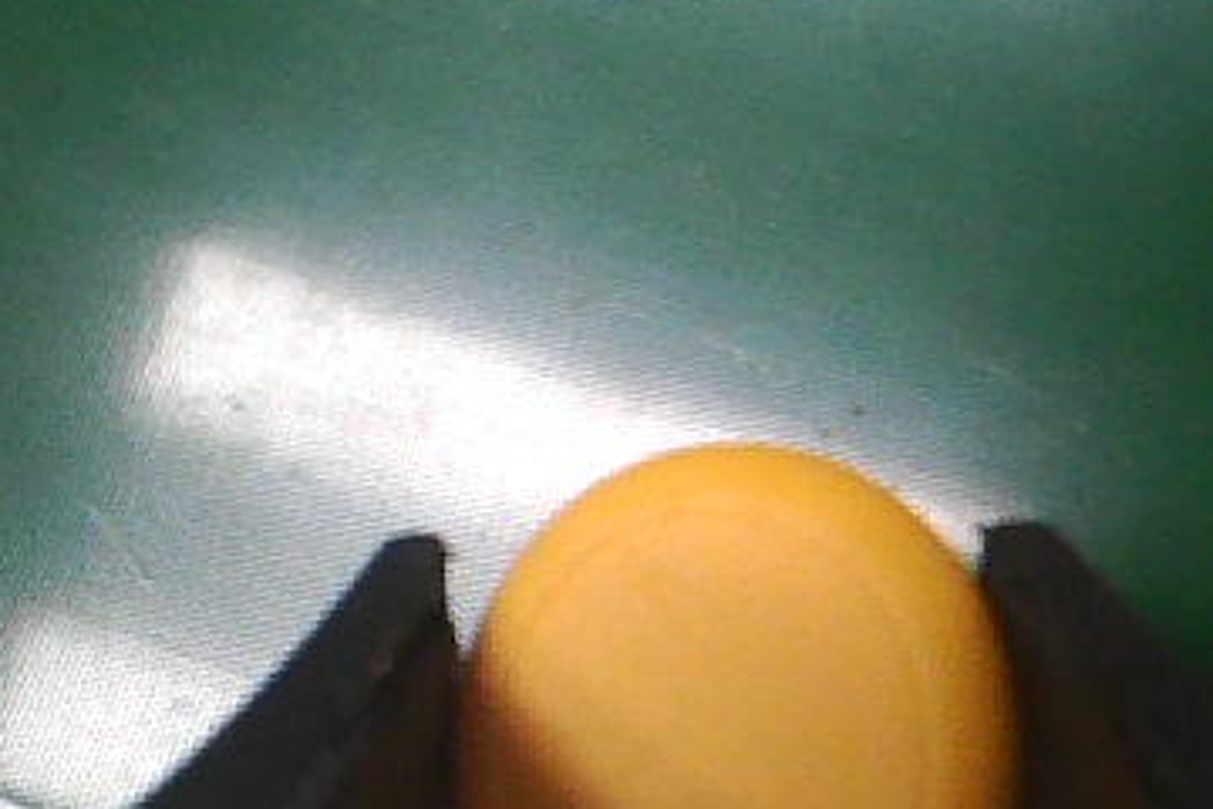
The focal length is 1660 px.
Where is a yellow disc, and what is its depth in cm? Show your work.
Pixel: (739, 753)
Opposite edges: (463, 750), (1015, 750)
Span in pixels = 1015 - 463 = 552 px
Real span ~ 3.3 cm
Distance from the camera = focal length * real span / span in pixels = 1660 * 3.3 / 552 = 9.9 cm
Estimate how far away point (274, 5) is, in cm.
23.4
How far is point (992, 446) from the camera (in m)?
0.205
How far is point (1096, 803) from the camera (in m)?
0.086
